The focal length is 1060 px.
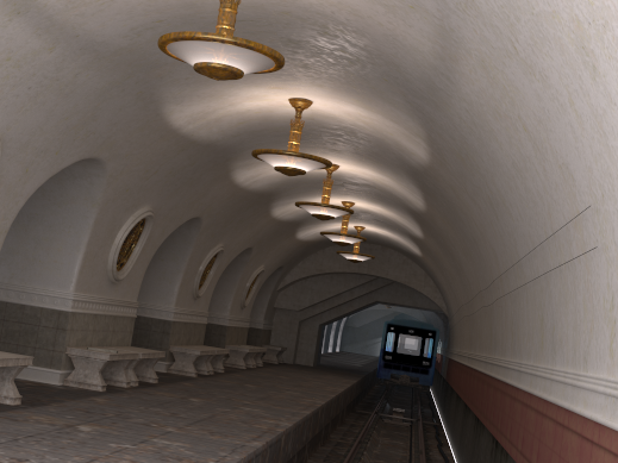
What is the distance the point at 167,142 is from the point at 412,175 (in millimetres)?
3814

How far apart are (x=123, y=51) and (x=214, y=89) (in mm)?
2308

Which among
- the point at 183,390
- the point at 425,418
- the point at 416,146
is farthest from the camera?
the point at 425,418

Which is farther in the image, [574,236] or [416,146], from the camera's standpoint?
[416,146]

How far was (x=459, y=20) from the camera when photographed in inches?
280

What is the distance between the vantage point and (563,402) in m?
7.34

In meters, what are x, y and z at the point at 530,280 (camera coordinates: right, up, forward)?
(2.02, -0.45, 9.80)

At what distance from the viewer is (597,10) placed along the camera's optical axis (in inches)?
184

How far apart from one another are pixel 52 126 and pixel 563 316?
18.5 ft

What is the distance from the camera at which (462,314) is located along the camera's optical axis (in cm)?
2329

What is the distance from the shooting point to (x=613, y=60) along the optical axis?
4755 millimetres

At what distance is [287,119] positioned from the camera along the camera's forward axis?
14355 mm

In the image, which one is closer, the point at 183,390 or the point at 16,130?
the point at 16,130

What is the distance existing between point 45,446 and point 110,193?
584 cm

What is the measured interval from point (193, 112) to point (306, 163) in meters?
1.57

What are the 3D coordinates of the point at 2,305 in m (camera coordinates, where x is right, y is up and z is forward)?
(-4.09, -0.99, 13.92)

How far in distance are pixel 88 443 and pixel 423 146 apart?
18.8 feet

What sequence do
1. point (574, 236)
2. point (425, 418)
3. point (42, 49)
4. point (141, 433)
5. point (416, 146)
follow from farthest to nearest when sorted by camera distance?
point (425, 418) > point (416, 146) > point (141, 433) > point (42, 49) > point (574, 236)

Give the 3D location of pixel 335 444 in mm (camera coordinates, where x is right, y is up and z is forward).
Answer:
(525, -4328, 21516)

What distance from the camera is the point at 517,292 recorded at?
36.4 ft

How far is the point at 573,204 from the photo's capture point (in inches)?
267

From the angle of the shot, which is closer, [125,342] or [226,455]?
[226,455]

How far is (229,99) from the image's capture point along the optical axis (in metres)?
12.9
